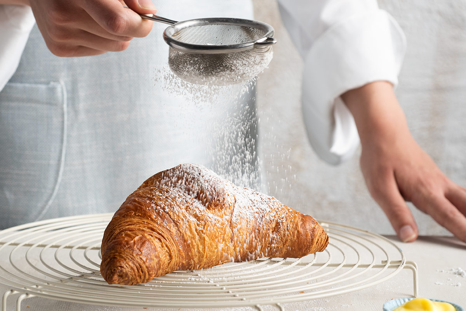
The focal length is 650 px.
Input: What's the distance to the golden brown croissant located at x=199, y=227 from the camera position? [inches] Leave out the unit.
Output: 17.9
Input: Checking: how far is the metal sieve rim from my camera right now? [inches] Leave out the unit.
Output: 17.9
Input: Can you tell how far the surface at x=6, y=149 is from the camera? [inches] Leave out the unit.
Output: 25.4
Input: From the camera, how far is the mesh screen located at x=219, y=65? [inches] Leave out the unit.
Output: 18.6
